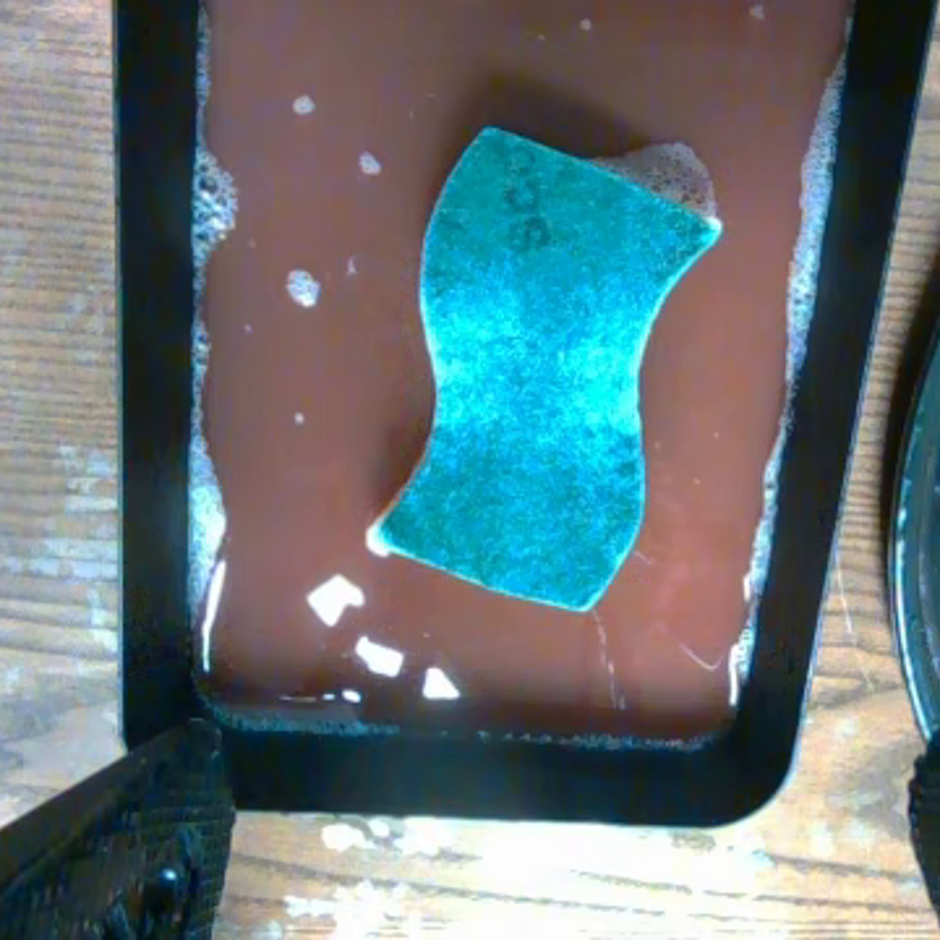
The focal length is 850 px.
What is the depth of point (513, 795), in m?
0.270
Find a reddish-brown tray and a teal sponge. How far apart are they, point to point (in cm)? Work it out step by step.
Reddish-brown tray: pixel (160, 392), depth ≈ 22.7 cm
Teal sponge: pixel (526, 379), depth ≈ 22.2 cm
Gap in the image plane ≈ 9.9 cm
Depth gap = 22.7 - 22.2 = 0.5 cm
Distance = √(gap in the image plane² + depth gap²) = √(9.9² + 0.5²) = 9.9 cm
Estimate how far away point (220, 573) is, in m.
0.253
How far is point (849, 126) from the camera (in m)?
0.234
